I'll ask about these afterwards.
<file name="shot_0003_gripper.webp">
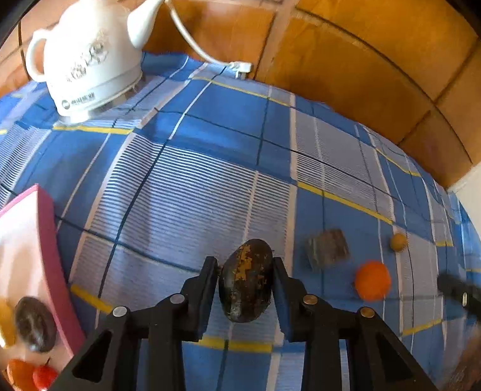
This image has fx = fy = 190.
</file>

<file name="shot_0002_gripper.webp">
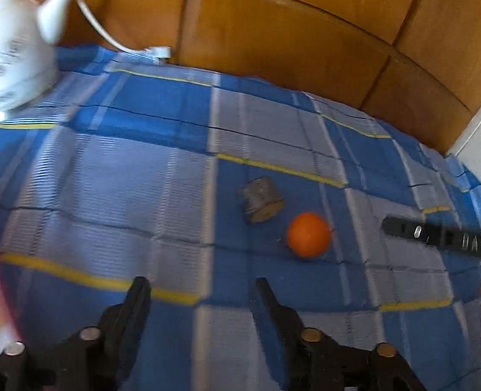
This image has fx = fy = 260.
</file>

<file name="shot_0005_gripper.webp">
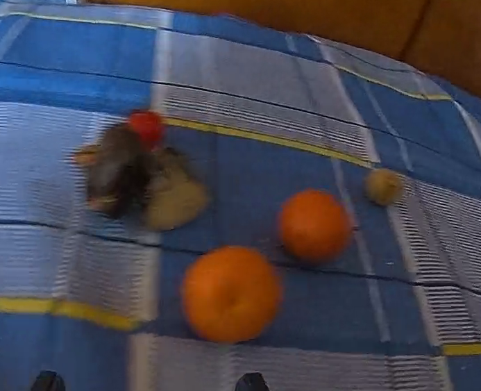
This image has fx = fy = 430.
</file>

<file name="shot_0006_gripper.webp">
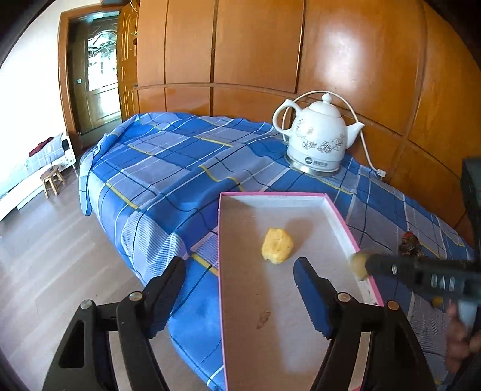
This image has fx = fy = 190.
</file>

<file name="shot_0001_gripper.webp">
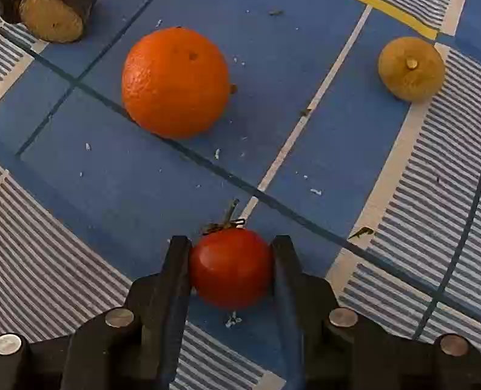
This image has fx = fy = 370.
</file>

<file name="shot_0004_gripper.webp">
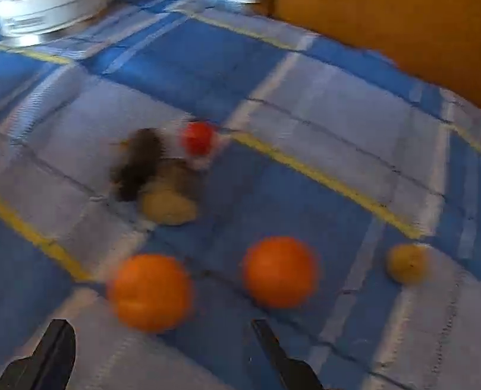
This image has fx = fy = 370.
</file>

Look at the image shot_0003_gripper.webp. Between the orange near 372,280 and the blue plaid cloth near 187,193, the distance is 7 inches.
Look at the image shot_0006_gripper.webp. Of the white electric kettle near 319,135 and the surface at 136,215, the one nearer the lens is the surface at 136,215.
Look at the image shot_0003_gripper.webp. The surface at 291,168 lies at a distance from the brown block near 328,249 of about 4 inches.
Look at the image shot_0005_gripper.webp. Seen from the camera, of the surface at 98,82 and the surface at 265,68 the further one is the surface at 265,68.
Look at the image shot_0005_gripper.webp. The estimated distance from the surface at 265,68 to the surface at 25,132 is 9 inches.
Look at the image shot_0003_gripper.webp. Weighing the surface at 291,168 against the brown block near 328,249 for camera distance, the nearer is the brown block near 328,249.
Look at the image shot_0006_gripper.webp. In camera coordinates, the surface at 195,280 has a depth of 8 inches.
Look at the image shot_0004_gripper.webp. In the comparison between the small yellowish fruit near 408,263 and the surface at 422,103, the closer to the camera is the small yellowish fruit near 408,263.
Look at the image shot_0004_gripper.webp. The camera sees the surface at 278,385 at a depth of 3 inches.
